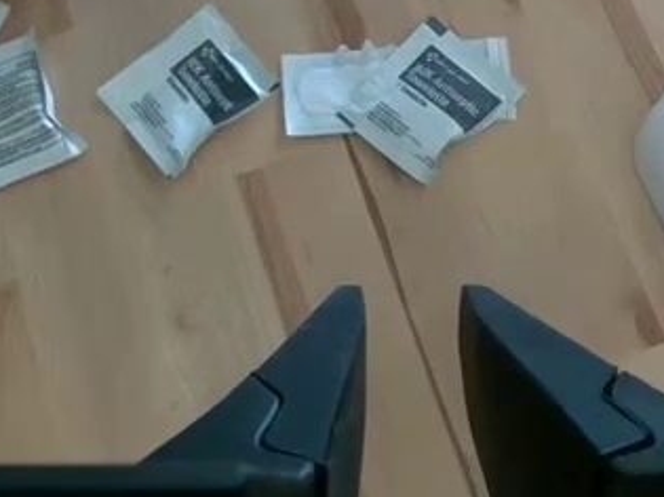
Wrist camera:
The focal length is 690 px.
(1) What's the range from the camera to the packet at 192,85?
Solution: 0.267 m
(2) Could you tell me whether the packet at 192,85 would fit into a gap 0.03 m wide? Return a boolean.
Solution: false
